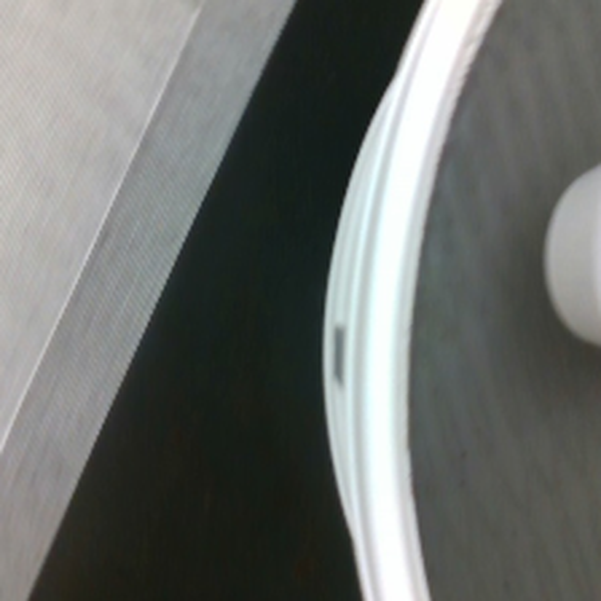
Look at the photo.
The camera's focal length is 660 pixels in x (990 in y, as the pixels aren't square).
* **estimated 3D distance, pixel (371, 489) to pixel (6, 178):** 27 centimeters
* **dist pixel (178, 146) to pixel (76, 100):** 6 centimeters
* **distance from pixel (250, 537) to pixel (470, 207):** 22 centimeters
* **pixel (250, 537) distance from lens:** 38 centimeters
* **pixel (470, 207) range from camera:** 21 centimeters
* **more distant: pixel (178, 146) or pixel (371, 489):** Pixel (178, 146)
